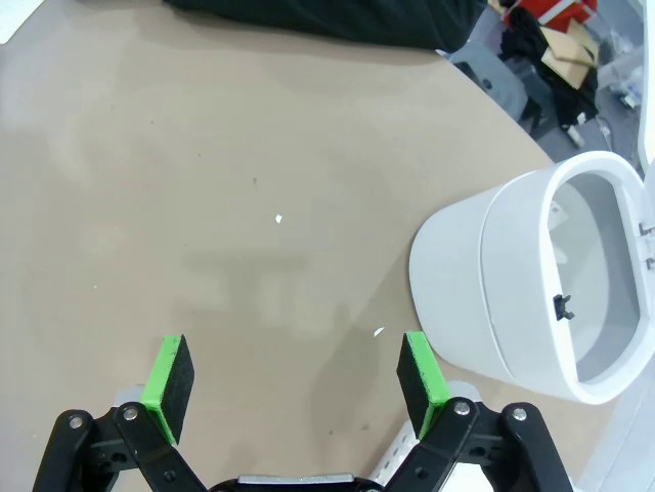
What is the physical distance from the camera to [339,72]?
0.900 ft

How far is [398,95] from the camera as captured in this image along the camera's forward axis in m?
0.285

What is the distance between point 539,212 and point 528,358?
0.074 m

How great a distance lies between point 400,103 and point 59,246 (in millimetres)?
284

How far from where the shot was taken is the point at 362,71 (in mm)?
280

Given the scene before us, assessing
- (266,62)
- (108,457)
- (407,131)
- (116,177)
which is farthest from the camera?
(407,131)

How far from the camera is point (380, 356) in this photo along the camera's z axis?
10.29 inches

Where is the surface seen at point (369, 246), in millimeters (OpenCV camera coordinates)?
(30, -6, 267)

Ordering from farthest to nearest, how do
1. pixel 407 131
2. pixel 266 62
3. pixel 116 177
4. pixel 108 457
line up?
pixel 407 131 > pixel 266 62 > pixel 116 177 > pixel 108 457

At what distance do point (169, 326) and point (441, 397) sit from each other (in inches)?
7.43

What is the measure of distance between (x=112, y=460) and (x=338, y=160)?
0.235 m

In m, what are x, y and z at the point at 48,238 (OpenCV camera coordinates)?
(-0.199, -0.012, 0.212)

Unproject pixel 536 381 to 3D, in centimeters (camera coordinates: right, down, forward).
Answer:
(11.1, 6.8, 17.0)

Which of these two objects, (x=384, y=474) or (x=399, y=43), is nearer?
(x=384, y=474)

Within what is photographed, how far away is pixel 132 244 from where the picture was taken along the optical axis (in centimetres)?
22.7

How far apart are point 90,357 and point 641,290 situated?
0.372 m

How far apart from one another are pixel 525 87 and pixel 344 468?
1.214 metres

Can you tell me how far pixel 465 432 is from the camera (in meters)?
0.086

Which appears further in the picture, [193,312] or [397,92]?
[397,92]

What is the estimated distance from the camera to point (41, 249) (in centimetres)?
21.0

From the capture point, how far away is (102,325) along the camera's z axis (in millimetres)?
217

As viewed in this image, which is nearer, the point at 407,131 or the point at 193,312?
the point at 193,312

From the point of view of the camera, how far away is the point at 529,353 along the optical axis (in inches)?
6.44
